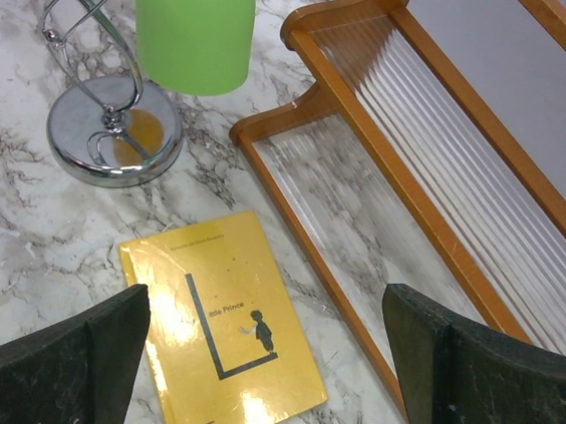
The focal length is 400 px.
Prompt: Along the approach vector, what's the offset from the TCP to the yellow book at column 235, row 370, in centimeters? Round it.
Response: The yellow book at column 235, row 370 is 6 cm ahead.

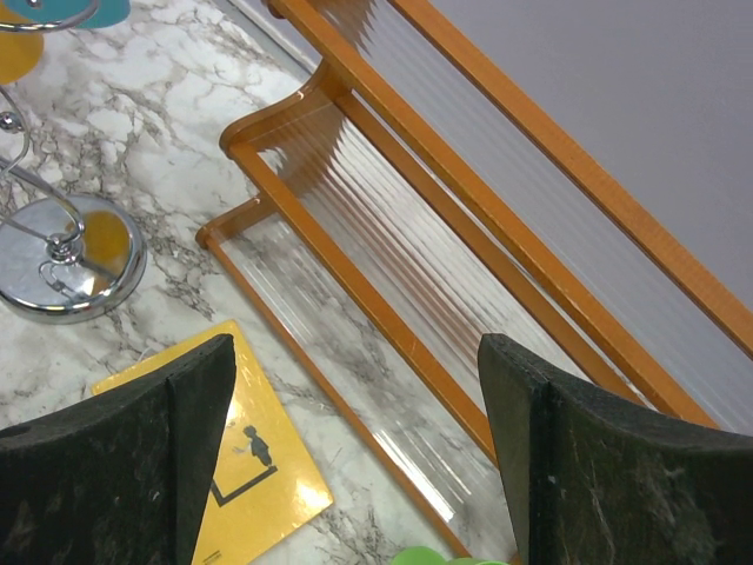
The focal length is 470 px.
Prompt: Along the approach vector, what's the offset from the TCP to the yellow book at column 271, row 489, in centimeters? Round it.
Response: The yellow book at column 271, row 489 is 5 cm ahead.

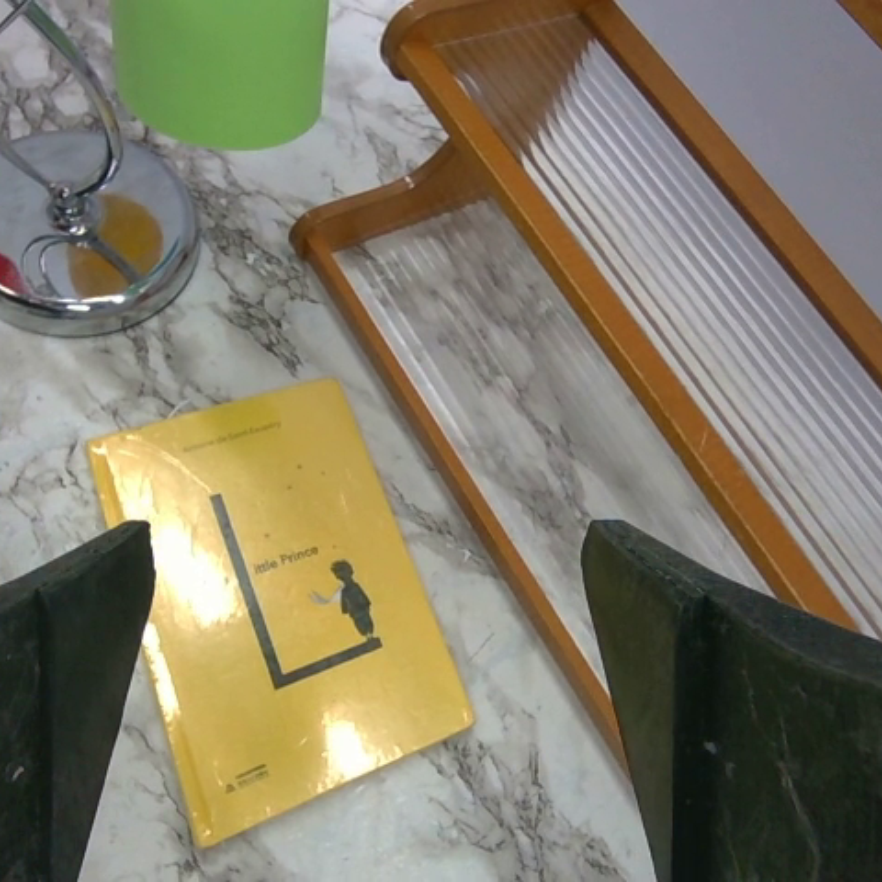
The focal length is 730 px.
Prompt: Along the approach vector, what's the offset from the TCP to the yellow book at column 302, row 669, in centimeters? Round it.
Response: The yellow book at column 302, row 669 is 7 cm ahead.

